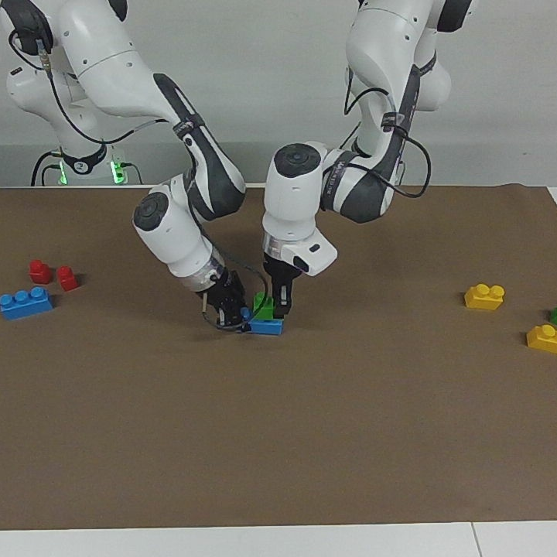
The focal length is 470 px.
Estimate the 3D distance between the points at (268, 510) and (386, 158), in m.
0.602
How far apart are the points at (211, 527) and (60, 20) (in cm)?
85.0
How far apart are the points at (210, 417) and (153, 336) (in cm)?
21.0
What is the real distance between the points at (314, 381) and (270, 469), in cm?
18.9
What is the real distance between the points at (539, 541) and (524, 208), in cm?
78.6
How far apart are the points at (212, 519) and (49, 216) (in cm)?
79.4
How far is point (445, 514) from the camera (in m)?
0.792
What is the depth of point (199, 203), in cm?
80.7
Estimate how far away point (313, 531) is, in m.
0.777
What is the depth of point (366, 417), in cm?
89.6
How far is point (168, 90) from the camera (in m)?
0.764
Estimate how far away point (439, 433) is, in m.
0.875
